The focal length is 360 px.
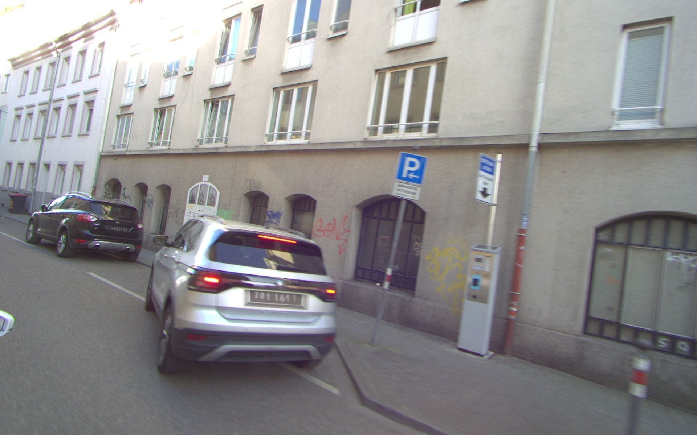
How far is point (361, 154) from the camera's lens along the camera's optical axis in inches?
317

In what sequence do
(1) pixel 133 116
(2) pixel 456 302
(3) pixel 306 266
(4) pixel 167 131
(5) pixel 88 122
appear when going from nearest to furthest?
(3) pixel 306 266, (2) pixel 456 302, (4) pixel 167 131, (1) pixel 133 116, (5) pixel 88 122

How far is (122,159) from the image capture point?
15130 millimetres

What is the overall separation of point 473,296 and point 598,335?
6.12 feet

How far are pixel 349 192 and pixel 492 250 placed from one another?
340cm

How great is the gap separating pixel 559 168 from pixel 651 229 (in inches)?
58.9

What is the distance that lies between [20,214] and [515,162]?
25.7 meters

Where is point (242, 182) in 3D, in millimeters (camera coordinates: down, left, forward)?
(-1231, 3096, 10325)

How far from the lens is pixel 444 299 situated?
21.6 ft

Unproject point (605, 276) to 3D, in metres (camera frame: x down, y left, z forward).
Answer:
(0.72, -3.89, 5.45)

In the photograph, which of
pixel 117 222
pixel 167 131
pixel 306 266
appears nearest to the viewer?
pixel 306 266

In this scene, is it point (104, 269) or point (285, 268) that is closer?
point (285, 268)

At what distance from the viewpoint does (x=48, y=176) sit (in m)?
20.3

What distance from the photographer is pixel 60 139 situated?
19.3 m

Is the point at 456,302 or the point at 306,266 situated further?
the point at 456,302

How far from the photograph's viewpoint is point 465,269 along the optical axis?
6.44 m

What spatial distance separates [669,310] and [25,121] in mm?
31816

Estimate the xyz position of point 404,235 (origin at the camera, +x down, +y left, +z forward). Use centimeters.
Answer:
(17, -116, 763)

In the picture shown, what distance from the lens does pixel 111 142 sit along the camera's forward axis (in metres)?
15.9

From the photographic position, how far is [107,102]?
1652 centimetres

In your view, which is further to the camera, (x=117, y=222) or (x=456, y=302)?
(x=117, y=222)

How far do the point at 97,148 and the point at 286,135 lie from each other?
12.0 meters

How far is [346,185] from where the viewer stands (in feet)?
26.8
